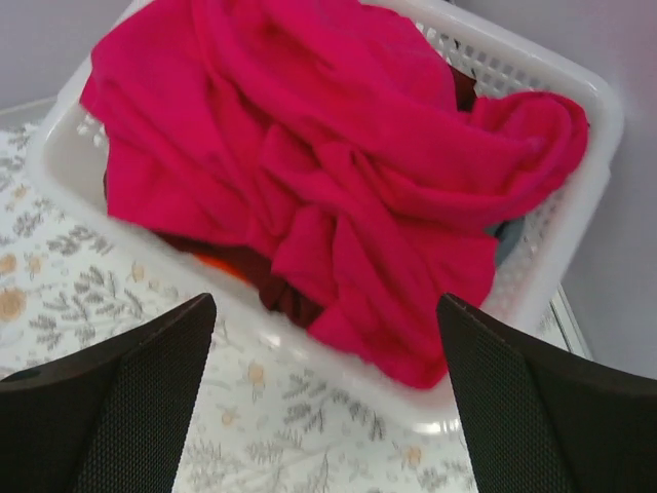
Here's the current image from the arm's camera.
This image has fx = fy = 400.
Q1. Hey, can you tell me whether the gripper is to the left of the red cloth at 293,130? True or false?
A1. False

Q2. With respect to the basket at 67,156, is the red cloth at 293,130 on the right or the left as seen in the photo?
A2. right

